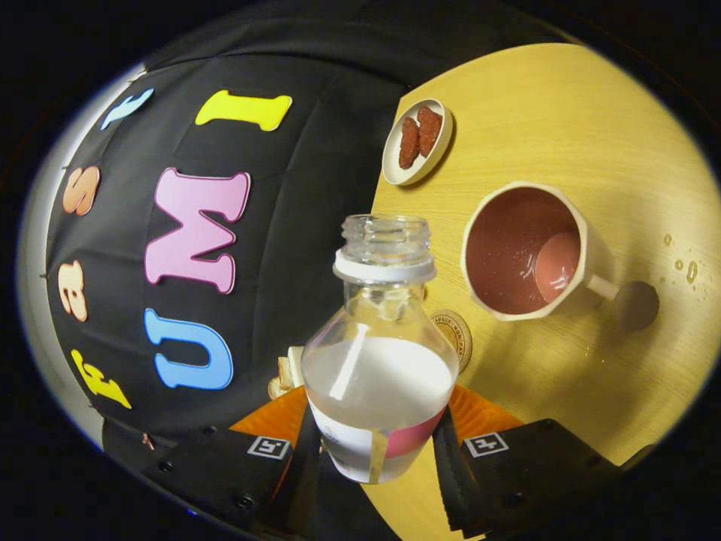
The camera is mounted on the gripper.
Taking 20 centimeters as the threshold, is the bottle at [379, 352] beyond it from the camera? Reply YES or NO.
NO

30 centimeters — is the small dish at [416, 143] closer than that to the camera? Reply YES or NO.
NO

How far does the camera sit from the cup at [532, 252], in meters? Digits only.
0.168

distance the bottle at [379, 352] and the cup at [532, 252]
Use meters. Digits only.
0.169

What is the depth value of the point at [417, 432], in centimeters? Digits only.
7.8

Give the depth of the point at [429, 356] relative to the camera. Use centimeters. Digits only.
8.1

